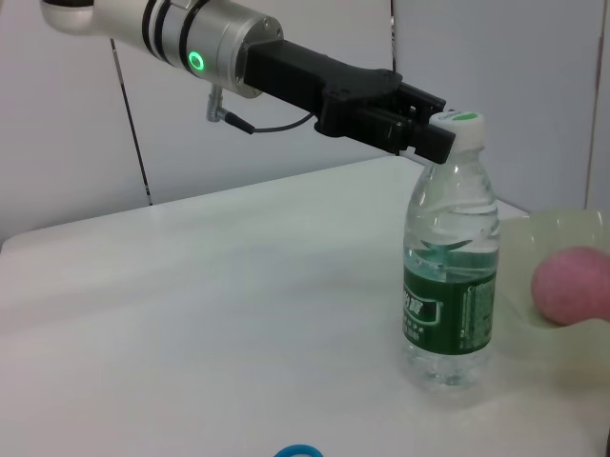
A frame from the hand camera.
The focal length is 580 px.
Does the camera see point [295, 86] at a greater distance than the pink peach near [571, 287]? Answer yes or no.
no
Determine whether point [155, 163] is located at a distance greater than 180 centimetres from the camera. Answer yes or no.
no
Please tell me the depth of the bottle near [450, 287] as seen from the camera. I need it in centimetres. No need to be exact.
36 centimetres
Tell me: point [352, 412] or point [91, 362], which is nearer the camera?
point [352, 412]
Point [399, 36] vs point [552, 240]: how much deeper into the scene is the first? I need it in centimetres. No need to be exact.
33 centimetres
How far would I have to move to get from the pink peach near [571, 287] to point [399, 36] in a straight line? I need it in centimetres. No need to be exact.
54 centimetres
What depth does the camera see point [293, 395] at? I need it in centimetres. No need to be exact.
43 centimetres
